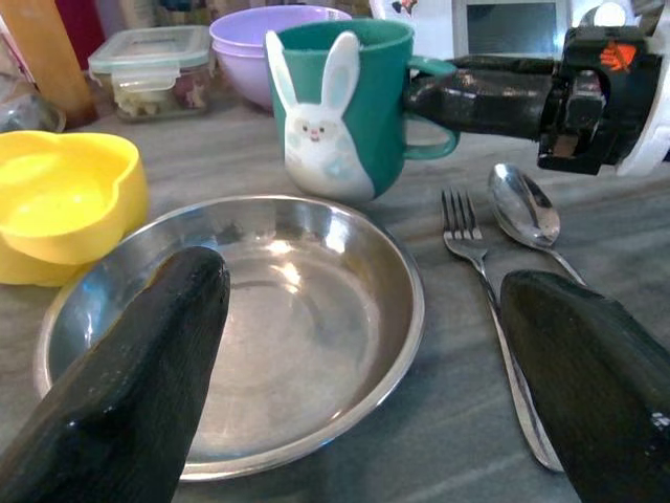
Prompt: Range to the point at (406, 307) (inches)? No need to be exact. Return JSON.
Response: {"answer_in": 7}

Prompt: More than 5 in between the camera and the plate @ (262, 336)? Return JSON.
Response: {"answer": true}

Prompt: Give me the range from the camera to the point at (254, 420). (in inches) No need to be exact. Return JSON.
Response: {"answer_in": 7}

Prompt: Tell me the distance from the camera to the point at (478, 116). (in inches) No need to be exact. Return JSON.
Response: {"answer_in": 8}

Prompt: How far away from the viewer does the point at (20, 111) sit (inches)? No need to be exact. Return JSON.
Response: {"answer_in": 13}

